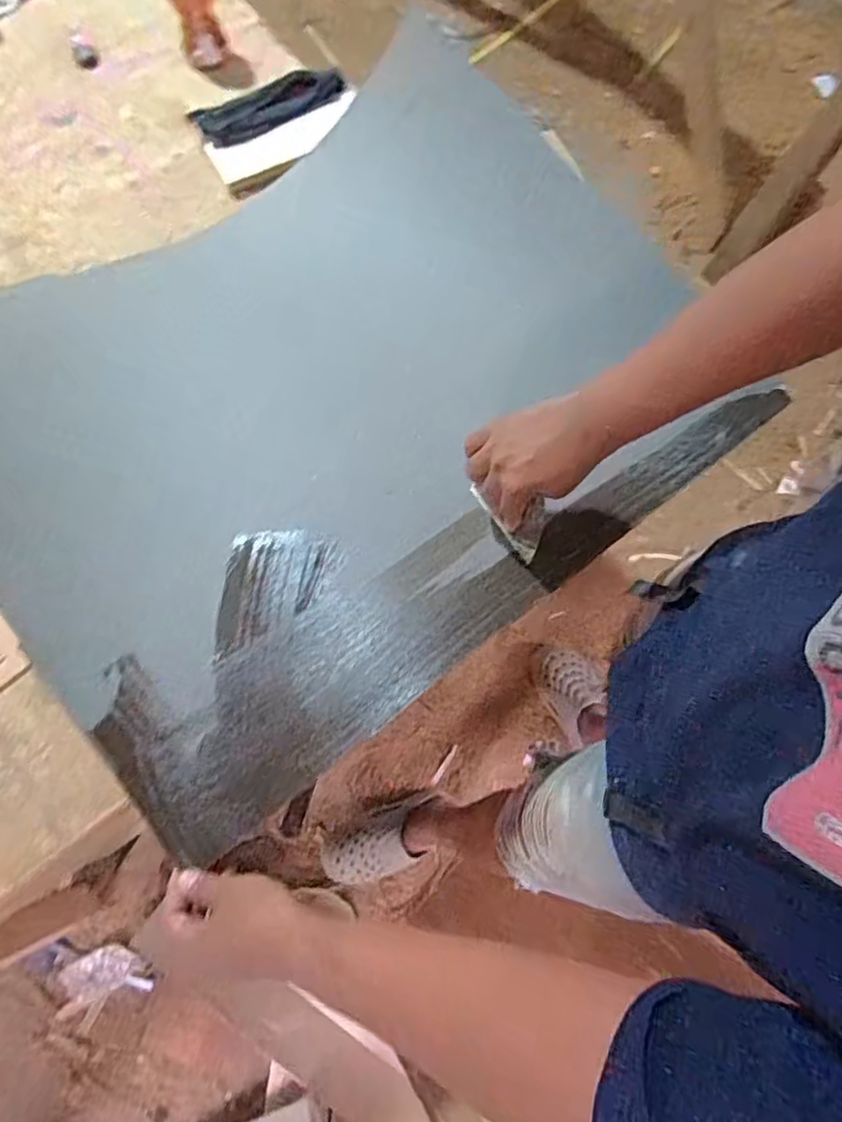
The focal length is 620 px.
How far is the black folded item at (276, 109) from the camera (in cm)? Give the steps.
Opposite edges: (200, 133), (343, 77)
Physical size ~ 19.8 cm
Size in the image = sqrt((343 - 200)**2 + (133 - 77)**2) = 154 px
Distance from the camera = focal length * physical size / size in the image = 620 * 19.8 / 154 = 79.7 cm
